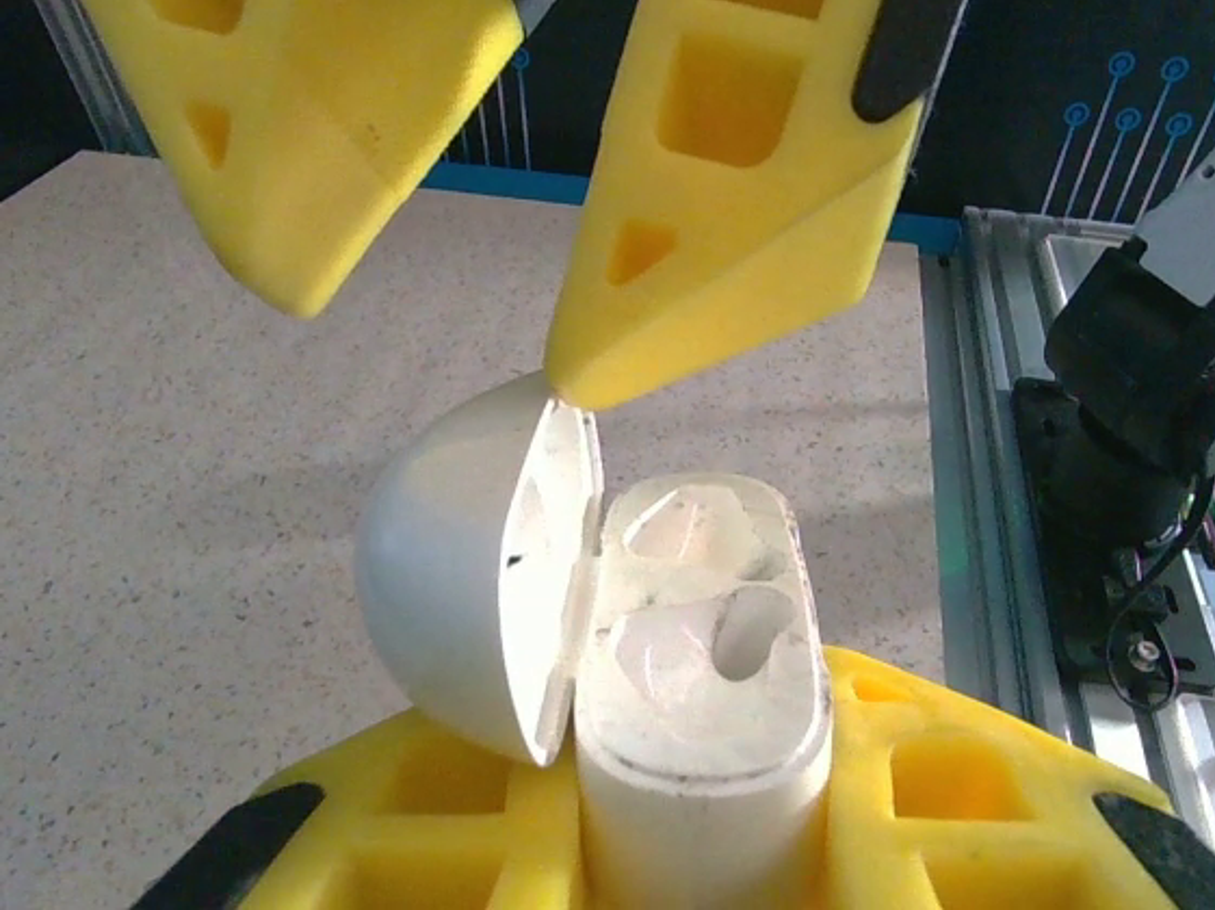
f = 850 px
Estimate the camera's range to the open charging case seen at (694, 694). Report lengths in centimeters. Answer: 6.3 centimeters
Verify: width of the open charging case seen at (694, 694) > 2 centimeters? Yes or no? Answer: Yes
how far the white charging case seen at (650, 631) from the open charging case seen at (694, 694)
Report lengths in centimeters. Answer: 0.7 centimeters
